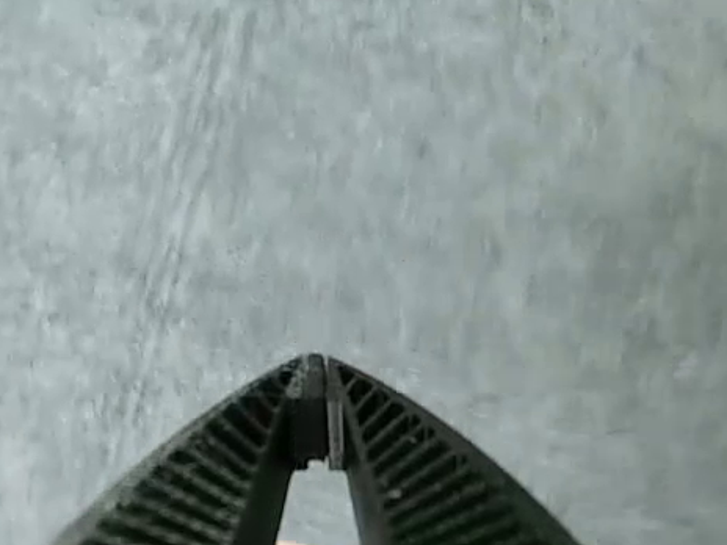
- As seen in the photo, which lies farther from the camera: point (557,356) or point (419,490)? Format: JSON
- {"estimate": "point (557,356)"}
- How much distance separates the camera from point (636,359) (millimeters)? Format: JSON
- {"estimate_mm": 276}
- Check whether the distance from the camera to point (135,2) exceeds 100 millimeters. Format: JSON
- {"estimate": true}
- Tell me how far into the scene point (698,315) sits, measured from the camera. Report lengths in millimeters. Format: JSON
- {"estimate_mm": 276}
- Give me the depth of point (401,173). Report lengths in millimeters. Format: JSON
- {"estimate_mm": 286}
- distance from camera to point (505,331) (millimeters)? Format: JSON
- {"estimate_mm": 279}
